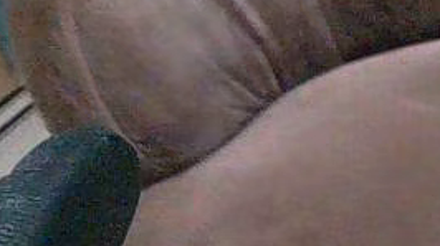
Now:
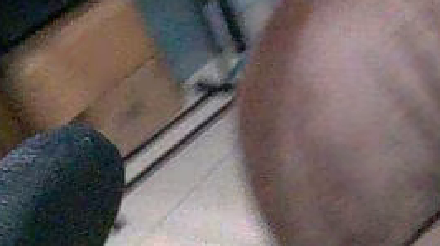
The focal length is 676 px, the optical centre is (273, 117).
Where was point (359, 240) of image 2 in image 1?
[164, 134]
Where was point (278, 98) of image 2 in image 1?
out of view
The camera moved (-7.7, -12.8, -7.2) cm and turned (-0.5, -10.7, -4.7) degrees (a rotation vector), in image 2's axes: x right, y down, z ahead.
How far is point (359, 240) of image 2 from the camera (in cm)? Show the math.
In image 1: (164, 134)
Lens distortion: small
Without the rotation = (164, 134) rotated by (0.5, 10.7, 4.7) degrees = (290, 124)
Parallax in y = 124 - 240 = -116 px
Pixels from centre = 124 - 117 = 7 px
Depth = (focal length * move down - pixels from centre * move ahead) / parallax = (676 * (-12.8) - 7 * (-7.2)) / (-116) = (-8652.8 - (-50.4)) / (-116) = -8602.4 / (-116) = 74.2 cm
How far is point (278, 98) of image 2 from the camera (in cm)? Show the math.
In image 1: out of view, so can't triangulate
Estimated depth ~ 72.7 cm
